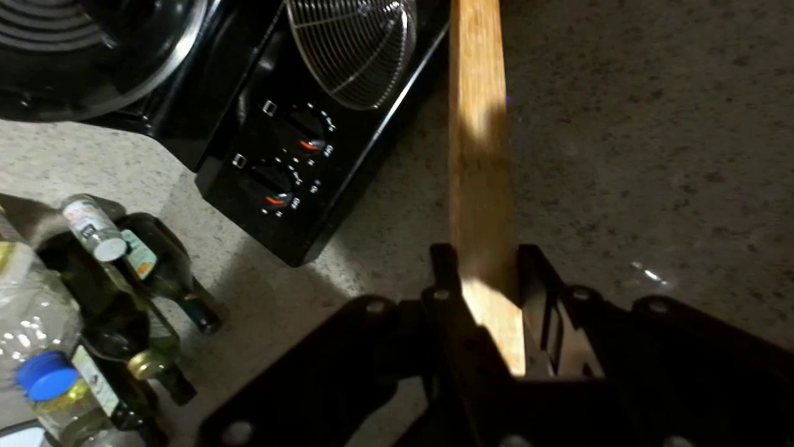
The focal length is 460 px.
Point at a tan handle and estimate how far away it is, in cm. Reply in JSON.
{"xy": [481, 185], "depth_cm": 17.5}
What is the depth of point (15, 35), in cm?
43.6
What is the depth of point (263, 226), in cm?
51.2
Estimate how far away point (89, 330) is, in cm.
61.2
